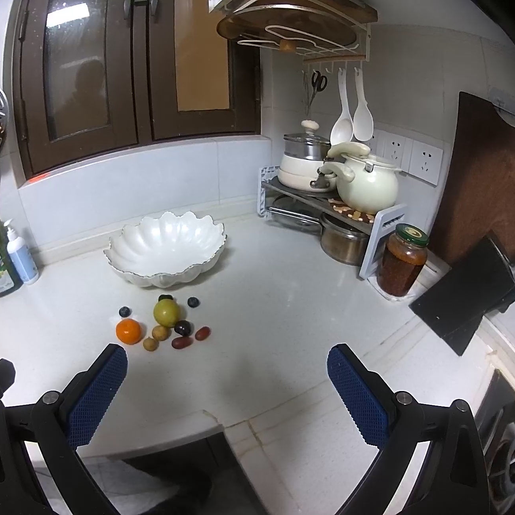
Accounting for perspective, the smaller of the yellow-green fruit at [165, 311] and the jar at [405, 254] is the yellow-green fruit.
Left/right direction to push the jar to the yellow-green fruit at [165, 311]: left.
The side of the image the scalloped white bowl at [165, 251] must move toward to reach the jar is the right.
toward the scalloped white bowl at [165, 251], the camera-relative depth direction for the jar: farther
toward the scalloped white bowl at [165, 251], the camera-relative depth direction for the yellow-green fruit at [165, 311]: farther
